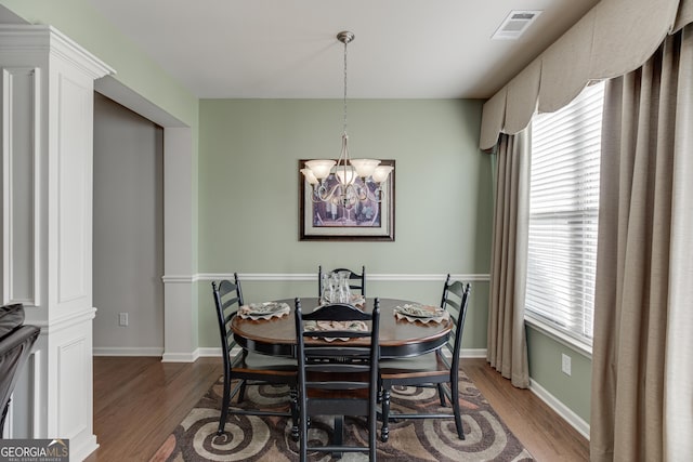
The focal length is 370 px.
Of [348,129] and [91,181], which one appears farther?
[348,129]

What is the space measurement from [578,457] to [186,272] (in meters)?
3.47

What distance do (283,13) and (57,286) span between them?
2.00 meters

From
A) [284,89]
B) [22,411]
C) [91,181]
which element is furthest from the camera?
[284,89]

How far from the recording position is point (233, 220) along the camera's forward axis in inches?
150

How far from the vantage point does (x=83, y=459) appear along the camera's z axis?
2125mm

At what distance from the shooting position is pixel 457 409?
2.31 m

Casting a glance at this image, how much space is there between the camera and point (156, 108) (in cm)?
305

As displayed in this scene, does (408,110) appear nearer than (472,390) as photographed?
No

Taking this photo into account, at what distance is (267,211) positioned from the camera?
3799mm

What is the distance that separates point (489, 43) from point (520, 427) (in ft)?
8.76

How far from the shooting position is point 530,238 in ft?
10.4

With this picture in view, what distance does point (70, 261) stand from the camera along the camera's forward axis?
201 cm

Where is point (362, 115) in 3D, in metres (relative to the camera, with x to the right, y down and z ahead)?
(0.16, -1.20, 3.77)

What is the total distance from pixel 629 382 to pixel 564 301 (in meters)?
0.92

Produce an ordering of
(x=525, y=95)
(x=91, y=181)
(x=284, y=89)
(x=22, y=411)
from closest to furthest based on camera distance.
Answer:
(x=22, y=411), (x=91, y=181), (x=525, y=95), (x=284, y=89)

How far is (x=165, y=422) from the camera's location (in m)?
2.53

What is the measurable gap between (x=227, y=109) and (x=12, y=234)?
93.6 inches

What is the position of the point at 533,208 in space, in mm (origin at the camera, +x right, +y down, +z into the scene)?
(1581, -192, 3094)

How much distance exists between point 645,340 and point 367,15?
2345 millimetres

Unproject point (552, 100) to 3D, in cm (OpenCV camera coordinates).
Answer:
(138, -88, 245)

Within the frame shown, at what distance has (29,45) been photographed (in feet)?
5.95

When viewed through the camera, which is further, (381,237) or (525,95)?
(381,237)
